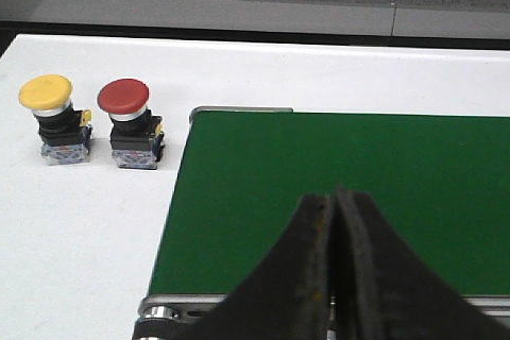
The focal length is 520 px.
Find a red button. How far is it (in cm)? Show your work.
Location: (123, 95)
Opposite edges: (98, 96), (148, 96)
Size in the image = 148 − 98 = 50 px
True size ≈ 3.7 cm
Distance from the camera = focal length × true size / size in the image = 520 × 3.7 / 50 = 38.5 cm
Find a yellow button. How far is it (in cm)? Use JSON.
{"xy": [48, 91], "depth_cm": 40.6}
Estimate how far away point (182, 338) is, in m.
0.062
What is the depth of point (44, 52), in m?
0.556
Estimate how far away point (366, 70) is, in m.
0.557
